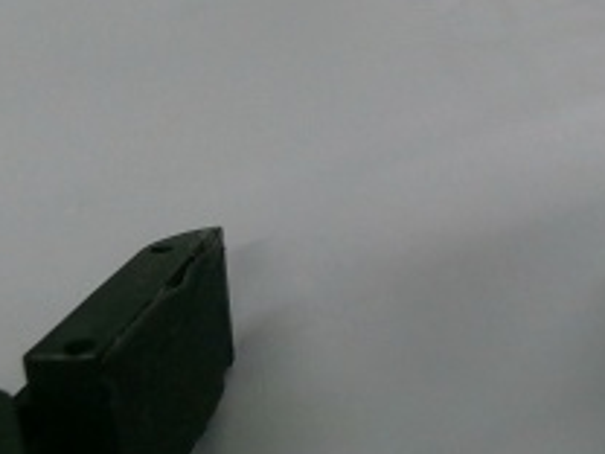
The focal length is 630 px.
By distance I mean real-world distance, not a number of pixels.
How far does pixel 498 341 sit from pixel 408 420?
0.068 feet

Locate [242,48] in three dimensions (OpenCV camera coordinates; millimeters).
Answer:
(-13, -41, 150)

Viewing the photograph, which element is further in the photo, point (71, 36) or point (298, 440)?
point (71, 36)

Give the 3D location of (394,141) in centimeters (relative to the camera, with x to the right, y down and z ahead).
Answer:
(1.9, -1.8, 13.1)

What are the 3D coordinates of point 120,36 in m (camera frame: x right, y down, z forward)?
(-0.042, -0.045, 0.158)

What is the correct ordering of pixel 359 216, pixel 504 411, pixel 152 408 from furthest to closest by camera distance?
pixel 359 216
pixel 504 411
pixel 152 408

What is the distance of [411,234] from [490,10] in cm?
6.4

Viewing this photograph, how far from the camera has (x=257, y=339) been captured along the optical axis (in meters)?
0.114

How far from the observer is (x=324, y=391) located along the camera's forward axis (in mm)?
107

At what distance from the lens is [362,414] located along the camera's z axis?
4.08 inches

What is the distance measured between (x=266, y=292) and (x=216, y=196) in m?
0.024

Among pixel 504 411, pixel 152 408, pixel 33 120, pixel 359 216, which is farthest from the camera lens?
pixel 33 120

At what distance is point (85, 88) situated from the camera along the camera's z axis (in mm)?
151

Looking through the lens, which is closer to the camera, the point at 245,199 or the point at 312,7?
the point at 245,199

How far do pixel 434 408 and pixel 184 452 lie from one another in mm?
42

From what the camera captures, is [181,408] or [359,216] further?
[359,216]

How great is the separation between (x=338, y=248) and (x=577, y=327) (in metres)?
0.046

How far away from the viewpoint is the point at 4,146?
0.146m

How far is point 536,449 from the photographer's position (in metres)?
0.096

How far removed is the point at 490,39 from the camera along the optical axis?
0.462 ft

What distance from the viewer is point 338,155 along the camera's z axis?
0.429 feet

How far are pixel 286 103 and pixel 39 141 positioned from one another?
2.09 inches

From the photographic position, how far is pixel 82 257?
0.128 meters
